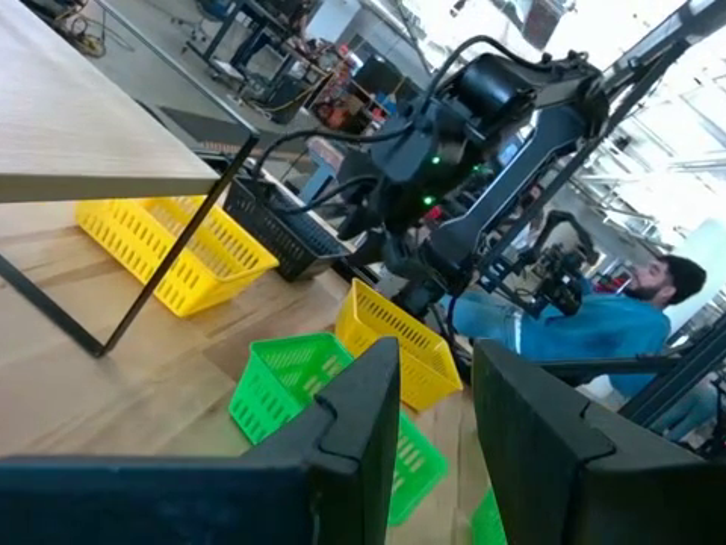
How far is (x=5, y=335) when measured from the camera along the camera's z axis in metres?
0.298

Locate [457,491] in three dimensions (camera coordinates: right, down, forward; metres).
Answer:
(0.094, 0.216, 0.475)

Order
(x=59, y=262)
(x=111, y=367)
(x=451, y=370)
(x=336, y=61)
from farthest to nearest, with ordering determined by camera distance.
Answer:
(x=336, y=61) → (x=451, y=370) → (x=59, y=262) → (x=111, y=367)

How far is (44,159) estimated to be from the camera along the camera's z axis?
0.182 metres

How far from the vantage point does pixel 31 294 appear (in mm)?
333

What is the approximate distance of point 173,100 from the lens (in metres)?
3.140

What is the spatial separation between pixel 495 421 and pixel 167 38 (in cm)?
424.9

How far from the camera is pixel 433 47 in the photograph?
354.9 centimetres

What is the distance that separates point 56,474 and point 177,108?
342.4 centimetres

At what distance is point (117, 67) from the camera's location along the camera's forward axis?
303.8 cm

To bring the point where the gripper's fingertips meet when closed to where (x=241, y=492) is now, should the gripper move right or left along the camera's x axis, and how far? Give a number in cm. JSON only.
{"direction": "left", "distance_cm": 2.7}

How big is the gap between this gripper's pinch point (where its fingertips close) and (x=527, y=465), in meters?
0.037

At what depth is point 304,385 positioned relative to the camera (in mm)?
440

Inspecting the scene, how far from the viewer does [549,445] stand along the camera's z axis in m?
0.065

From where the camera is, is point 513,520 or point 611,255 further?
point 611,255

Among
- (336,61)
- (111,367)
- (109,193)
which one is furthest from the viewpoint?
(336,61)

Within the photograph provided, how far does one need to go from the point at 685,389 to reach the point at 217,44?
3925 millimetres

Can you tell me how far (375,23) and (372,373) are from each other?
3.943 m

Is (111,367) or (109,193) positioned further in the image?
(111,367)

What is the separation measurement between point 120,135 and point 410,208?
32.2 centimetres

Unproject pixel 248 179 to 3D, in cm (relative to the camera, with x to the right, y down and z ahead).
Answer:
(-16.0, -13.2, 71.2)

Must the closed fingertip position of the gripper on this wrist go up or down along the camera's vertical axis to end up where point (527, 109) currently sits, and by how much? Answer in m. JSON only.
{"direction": "up", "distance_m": 0.178}

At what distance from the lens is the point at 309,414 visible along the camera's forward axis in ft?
0.229

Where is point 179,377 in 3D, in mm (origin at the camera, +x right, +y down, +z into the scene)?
(-131, 76, 361)

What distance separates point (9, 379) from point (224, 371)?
0.149 meters

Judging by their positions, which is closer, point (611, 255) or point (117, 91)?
point (117, 91)

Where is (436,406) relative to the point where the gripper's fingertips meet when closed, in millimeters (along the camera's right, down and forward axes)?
(75, 148, 500)
